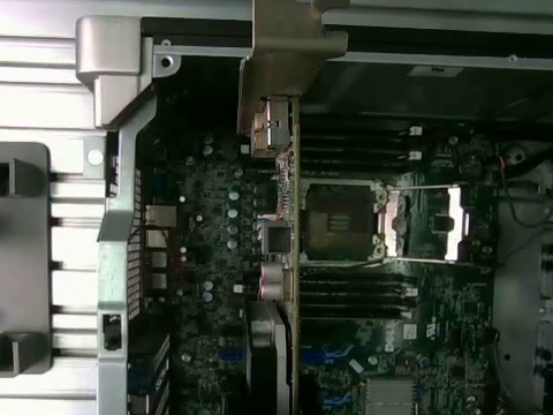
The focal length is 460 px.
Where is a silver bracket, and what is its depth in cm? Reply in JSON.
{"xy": [113, 62], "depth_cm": 23.8}
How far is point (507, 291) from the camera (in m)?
0.413
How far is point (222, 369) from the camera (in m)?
0.399
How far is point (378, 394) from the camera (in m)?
0.398
